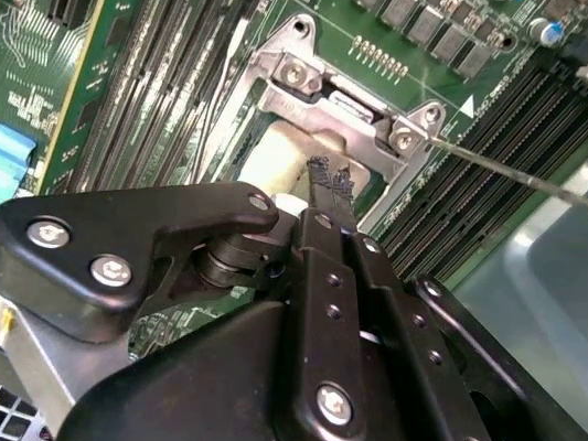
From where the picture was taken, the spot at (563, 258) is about 0.17 m away.
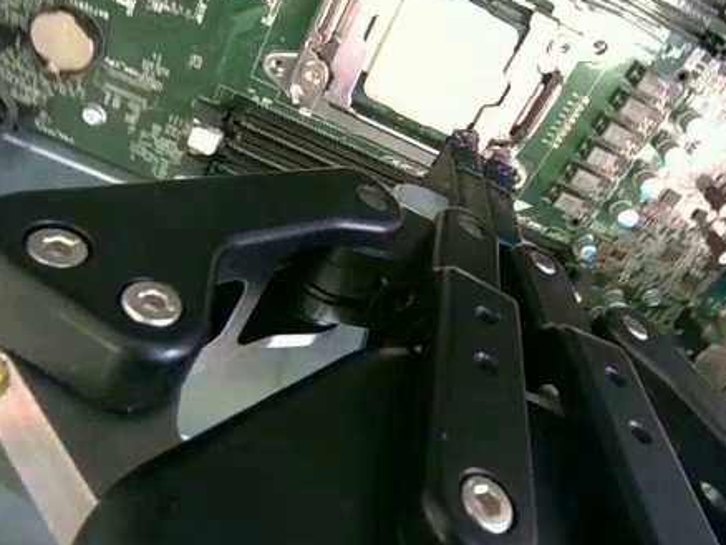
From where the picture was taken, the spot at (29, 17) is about 0.22 m away.
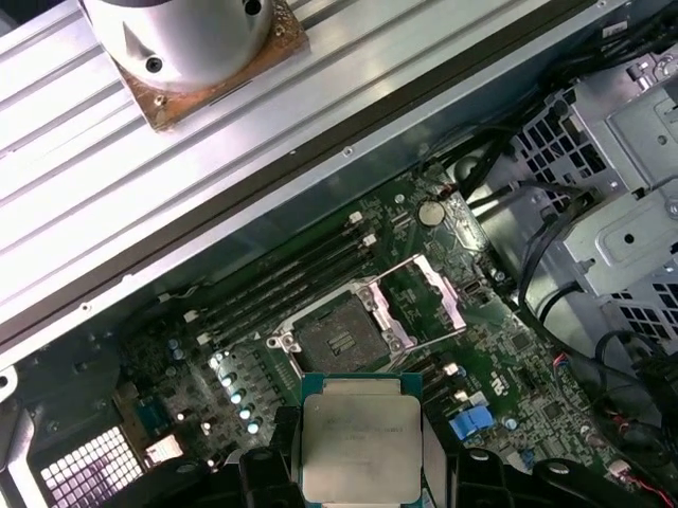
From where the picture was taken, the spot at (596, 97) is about 0.26 m away.
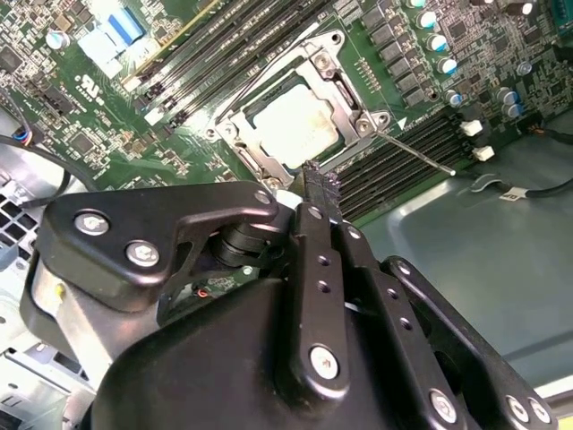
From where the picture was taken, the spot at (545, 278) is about 0.16 m away.
